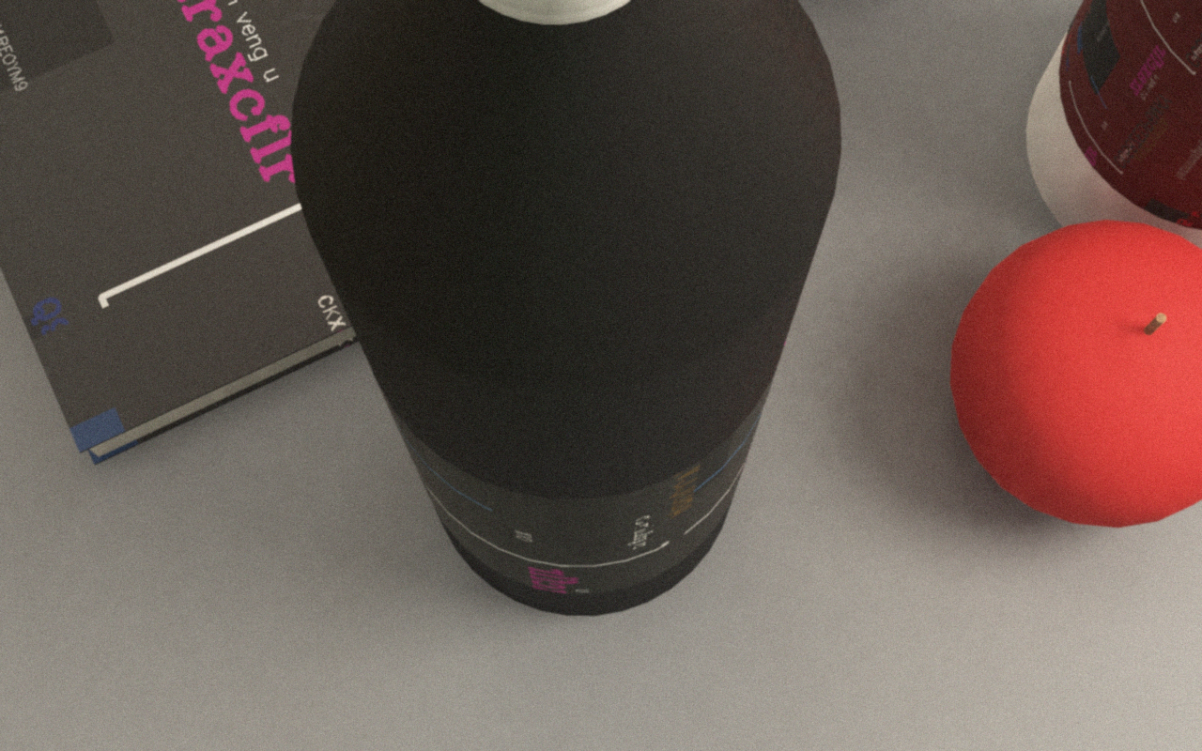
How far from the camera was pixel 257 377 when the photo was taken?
502 mm

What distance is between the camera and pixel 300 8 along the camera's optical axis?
20.59 inches

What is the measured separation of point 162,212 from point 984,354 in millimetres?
238

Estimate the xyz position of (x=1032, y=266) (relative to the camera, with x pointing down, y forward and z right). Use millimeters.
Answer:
(-28, 449, 112)

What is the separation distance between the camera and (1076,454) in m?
0.43

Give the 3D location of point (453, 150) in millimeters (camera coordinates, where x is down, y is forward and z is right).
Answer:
(-31, 236, -20)

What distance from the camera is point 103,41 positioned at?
0.52 m

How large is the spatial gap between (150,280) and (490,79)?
0.30m

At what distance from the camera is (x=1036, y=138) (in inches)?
20.28

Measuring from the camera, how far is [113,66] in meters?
0.52

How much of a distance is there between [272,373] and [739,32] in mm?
291

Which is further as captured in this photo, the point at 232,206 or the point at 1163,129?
the point at 232,206

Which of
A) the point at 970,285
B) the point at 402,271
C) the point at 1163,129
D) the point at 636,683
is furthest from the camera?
the point at 970,285

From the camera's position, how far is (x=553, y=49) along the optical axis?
0.22m

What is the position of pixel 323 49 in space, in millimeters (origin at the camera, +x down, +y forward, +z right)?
(-51, 268, -43)

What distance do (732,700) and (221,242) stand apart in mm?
197

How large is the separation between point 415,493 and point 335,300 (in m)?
0.06

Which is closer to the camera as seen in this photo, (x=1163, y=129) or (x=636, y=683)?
(x=1163, y=129)

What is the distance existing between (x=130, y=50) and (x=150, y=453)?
4.82 inches

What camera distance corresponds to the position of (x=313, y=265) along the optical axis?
0.50 metres

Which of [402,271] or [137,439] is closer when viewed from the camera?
[402,271]

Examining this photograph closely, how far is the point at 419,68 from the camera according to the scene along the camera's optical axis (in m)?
0.23

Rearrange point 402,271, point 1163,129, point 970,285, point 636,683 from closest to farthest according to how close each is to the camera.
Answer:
point 402,271
point 1163,129
point 636,683
point 970,285
